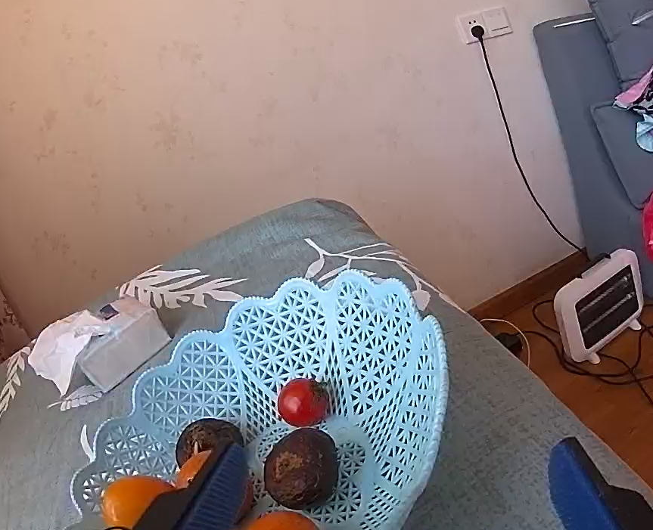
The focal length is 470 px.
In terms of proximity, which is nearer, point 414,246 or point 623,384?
point 623,384

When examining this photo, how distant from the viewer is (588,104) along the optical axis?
118.5cm

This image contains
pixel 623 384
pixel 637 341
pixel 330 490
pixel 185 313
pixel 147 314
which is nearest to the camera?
pixel 330 490

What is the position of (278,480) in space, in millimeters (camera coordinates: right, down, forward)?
(-24, 94, 190)

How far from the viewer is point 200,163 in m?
1.14

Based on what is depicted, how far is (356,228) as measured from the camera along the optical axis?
1.661 ft

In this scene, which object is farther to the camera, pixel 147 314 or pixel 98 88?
pixel 98 88

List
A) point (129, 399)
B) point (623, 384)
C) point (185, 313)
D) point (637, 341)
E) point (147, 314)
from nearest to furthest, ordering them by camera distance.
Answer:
point (129, 399) → point (147, 314) → point (185, 313) → point (623, 384) → point (637, 341)

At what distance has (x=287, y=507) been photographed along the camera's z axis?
0.19 meters

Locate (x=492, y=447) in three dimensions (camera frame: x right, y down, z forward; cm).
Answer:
(6.9, 7.6, 17.6)

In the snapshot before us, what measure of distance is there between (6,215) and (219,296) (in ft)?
3.16

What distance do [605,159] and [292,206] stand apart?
1074mm

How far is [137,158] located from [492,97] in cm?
99.8

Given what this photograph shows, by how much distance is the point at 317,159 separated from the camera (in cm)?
120.8

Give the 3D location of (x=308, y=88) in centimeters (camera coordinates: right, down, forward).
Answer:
(-5.7, -46.0, 115.1)

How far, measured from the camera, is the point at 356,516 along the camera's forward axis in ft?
0.59

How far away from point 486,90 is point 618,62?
43.4 centimetres

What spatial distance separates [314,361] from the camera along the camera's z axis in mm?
268

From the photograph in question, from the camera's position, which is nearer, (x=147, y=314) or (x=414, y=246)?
(x=147, y=314)

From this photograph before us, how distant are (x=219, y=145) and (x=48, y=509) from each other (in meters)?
0.99

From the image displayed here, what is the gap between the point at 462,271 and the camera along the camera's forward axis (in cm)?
139.8

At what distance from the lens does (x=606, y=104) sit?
1121 millimetres

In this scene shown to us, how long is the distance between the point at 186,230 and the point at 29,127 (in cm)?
53.8
